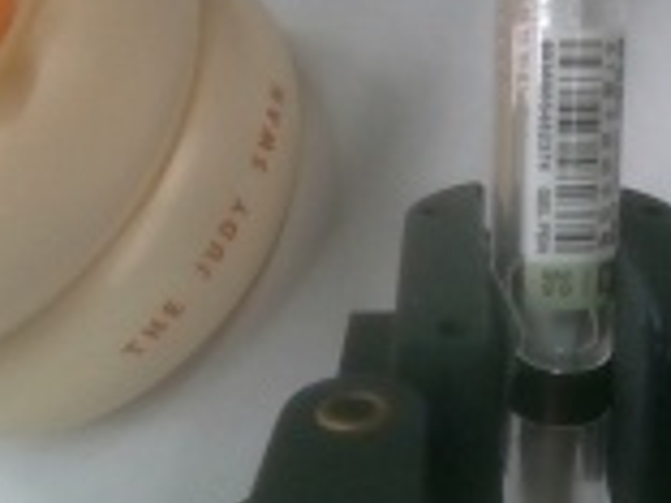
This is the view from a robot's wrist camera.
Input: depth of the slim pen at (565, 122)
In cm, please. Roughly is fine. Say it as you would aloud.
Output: eight centimetres
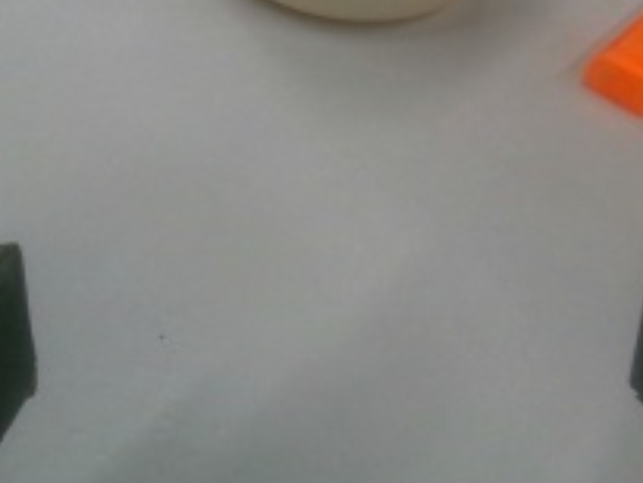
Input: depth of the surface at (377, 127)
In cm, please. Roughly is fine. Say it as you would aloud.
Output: twenty centimetres
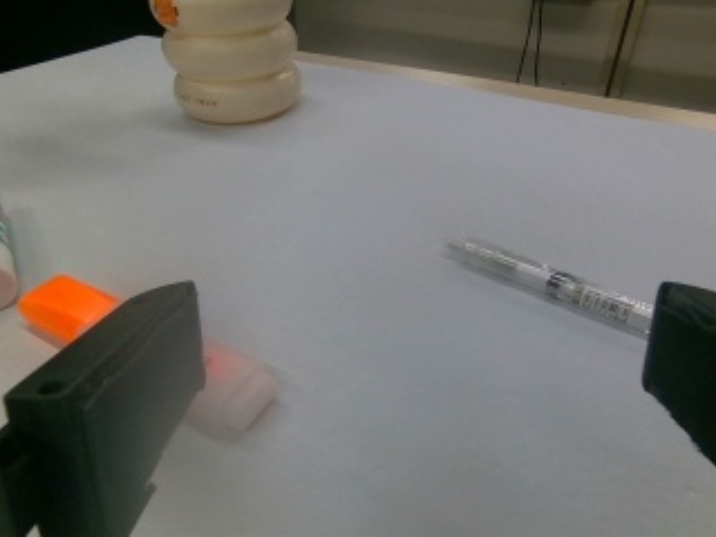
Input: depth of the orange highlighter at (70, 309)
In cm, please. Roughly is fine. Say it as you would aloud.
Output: twenty centimetres
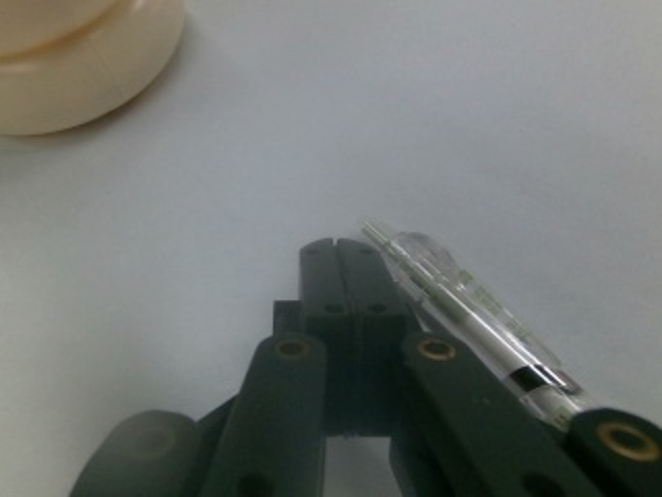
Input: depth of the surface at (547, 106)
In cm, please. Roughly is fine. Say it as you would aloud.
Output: fifteen centimetres
